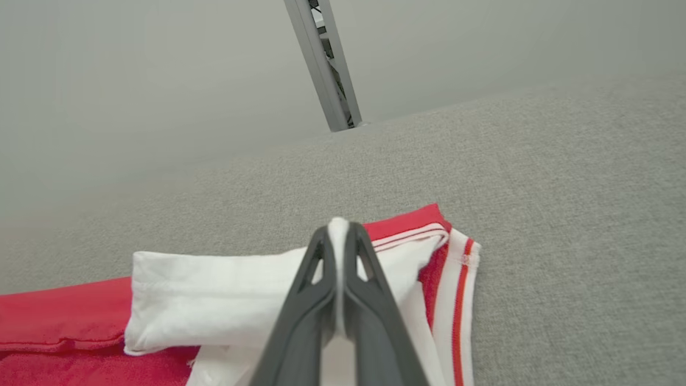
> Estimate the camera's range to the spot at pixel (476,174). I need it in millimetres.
267 millimetres
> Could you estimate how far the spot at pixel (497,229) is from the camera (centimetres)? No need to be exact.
22 centimetres
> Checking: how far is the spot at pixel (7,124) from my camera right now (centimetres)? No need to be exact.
72 centimetres
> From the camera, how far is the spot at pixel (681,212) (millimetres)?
197 millimetres
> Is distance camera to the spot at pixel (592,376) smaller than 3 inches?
No
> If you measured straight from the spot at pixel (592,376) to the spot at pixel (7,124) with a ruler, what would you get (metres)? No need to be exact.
1.01 metres
